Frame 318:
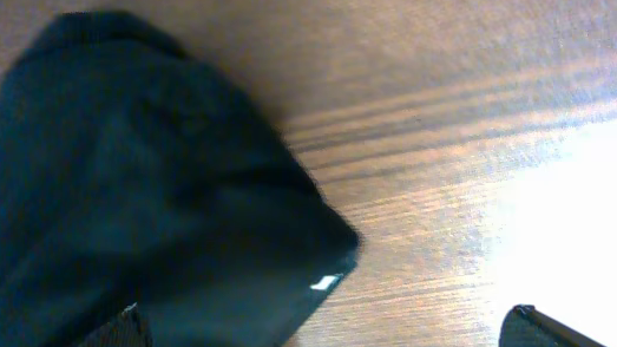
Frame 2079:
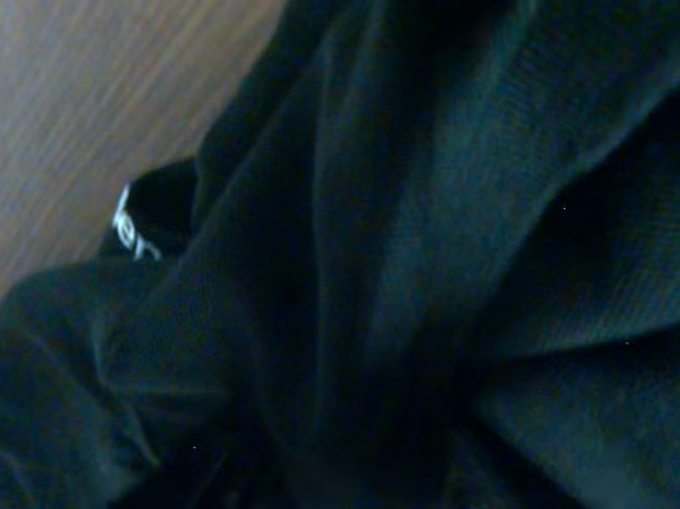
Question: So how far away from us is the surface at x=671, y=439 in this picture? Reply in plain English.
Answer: It's roughly 8.5cm from the lens.

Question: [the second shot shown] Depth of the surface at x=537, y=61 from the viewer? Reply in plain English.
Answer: Estimated at 7.3cm.

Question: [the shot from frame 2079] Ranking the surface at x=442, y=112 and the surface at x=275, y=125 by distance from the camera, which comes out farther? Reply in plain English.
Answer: Probably the surface at x=275, y=125.

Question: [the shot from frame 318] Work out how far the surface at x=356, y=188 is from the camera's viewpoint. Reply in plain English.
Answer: 19.8cm, roughly.

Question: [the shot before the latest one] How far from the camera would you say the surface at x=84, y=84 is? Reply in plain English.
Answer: Around 15.9cm.

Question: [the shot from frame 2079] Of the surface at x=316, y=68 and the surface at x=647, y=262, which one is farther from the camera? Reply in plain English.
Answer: The surface at x=316, y=68 is further away.

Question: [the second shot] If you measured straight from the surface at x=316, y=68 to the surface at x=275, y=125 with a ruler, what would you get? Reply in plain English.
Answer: Just about 1.5cm.

